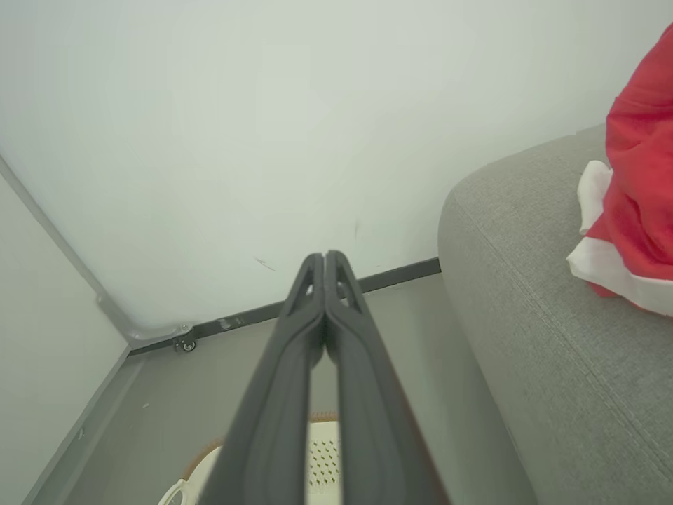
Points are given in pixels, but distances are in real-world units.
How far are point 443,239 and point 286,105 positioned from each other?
1.447ft

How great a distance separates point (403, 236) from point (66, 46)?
870 mm

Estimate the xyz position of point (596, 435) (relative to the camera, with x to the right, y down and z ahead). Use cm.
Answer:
(17.6, 12.4, 23.6)

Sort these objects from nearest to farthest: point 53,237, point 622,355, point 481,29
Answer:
point 622,355 < point 481,29 < point 53,237

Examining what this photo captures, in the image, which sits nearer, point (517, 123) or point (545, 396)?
point (545, 396)

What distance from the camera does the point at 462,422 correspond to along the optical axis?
0.609 meters

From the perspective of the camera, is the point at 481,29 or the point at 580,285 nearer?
the point at 580,285

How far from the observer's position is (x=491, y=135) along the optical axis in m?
0.796

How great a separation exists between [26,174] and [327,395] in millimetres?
946

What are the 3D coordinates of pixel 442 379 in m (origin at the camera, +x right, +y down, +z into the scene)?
(0.210, 0.254, 0.698)

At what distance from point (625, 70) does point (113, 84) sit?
105.3 centimetres

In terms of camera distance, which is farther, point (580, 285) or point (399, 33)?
point (399, 33)

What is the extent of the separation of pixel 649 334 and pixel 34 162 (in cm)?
117.9

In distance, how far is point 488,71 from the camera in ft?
2.406

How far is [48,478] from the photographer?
66.8 centimetres

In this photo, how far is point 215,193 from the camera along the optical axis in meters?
0.859

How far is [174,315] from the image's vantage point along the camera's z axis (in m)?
1.052

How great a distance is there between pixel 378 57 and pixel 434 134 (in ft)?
0.647

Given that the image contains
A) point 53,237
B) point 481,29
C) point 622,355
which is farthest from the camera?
point 53,237

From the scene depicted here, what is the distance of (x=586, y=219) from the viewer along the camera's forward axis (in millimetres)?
314

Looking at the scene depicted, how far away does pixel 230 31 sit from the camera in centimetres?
69.5

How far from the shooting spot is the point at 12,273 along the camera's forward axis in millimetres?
760

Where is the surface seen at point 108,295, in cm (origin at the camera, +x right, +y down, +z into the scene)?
(-71.2, 13.1, 100.9)
